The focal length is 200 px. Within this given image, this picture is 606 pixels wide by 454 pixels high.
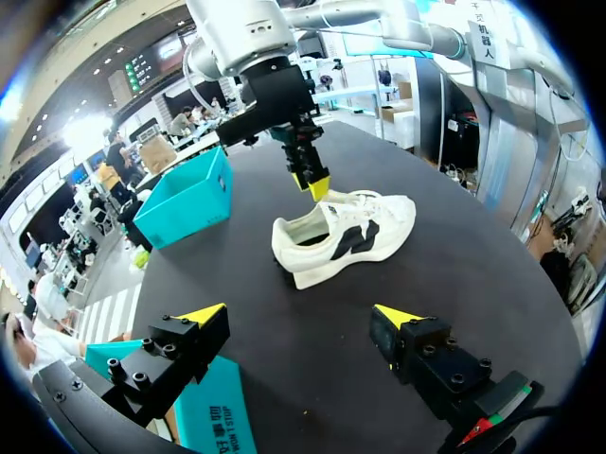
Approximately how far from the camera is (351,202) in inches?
13.11

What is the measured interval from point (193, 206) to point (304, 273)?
38.1 cm

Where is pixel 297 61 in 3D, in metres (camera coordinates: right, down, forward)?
(-0.046, -2.484, 2.121)

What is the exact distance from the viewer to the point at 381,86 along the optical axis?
6.937 feet

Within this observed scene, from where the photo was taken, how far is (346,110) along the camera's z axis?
4.238 m

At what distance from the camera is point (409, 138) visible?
1802mm

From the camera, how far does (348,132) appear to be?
0.857 meters

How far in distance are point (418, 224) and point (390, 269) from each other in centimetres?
13.3

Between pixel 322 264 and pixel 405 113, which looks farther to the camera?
pixel 405 113

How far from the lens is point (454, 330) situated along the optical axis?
0.210 m

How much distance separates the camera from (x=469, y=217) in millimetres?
347

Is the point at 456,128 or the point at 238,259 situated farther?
the point at 456,128

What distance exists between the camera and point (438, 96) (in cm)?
132.6

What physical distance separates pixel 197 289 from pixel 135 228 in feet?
4.307

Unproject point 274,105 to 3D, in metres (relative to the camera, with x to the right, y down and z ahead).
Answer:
(-0.028, -0.132, 0.178)

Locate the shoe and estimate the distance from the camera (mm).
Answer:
(346, 232), 298 mm

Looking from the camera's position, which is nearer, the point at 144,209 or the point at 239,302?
the point at 239,302

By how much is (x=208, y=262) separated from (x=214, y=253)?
1.11 inches
